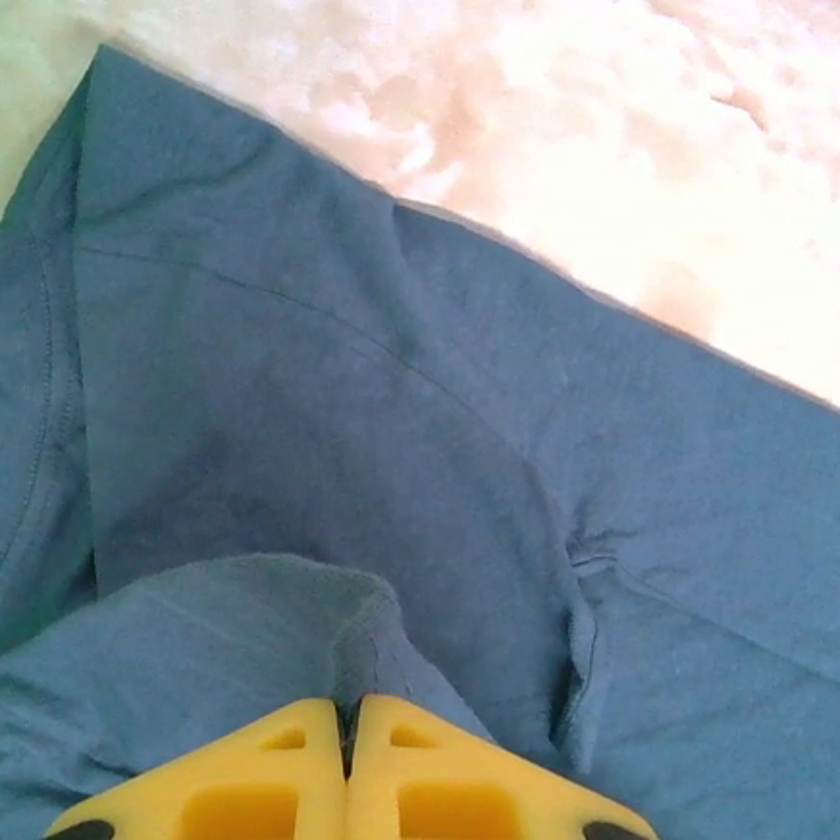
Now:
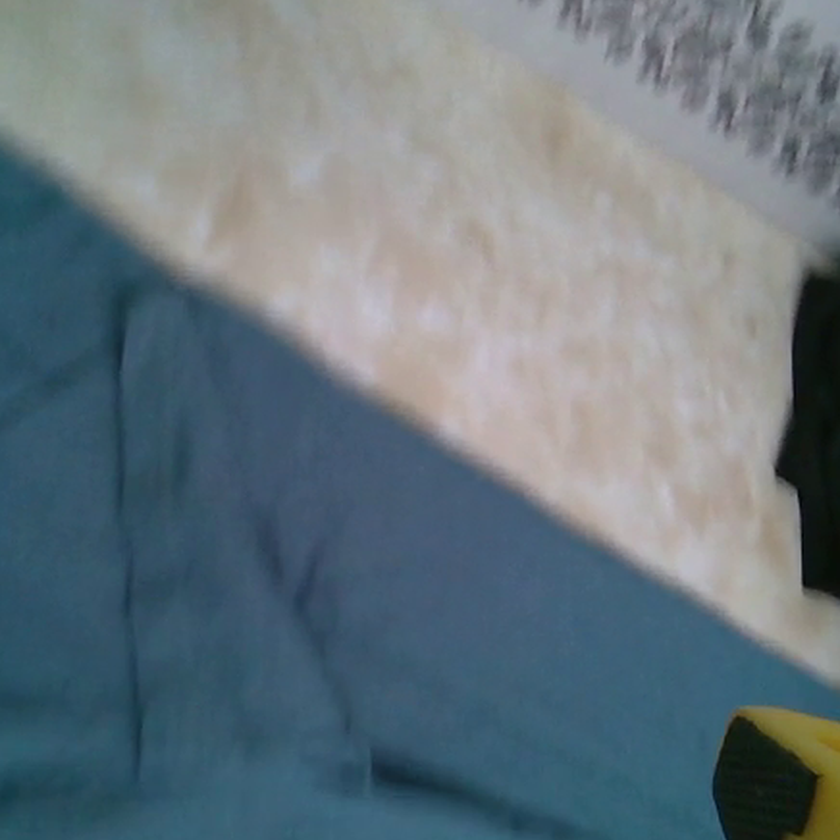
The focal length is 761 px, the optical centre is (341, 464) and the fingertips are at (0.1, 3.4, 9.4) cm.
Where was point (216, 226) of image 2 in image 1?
[437, 147]
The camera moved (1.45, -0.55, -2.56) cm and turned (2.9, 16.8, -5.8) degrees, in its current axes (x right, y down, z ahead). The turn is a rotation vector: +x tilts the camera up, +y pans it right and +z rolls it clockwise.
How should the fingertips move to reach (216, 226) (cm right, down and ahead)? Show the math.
In image 1: (437, 147)
Lens distortion: small
Without the rotation = (437, 147) rotated by (-2.9, -16.8, 5.8) degrees = (242, 191)
Disparity in y = 191 - 226 = -35 px
Pixels from centre = 191 - 464 = -273 px
Depth = (focal length · move down - pixels from centre · move ahead) / disparity = (761 · (-0.55) - (-273) · (-2.56)) / (-35) = (-418.55 - 698.88) / (-35) = -1117.43 / (-35) = 31.9 cm
Right of the camera = (x - centre x) · depth / focal length = (216 - 341) · 31.9 / 761 = -5.2 cm
Down from the camera = (y - centre y) · depth / focal length = (226 - 464) · 31.9 / 761 = -10.0 cm
From the fingertips = (right, down, depth) - fingertips = (-5.2, -10.0, 31.9) - (0.1, 3.4, 9.4) = (-5.3, -13.4, 22.5) cm
Between the fingers? no
